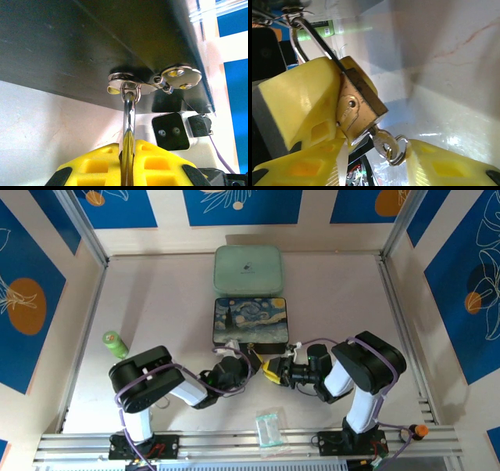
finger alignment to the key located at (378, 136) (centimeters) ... left: 0.0; up: 0.1
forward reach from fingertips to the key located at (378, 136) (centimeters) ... 0.7
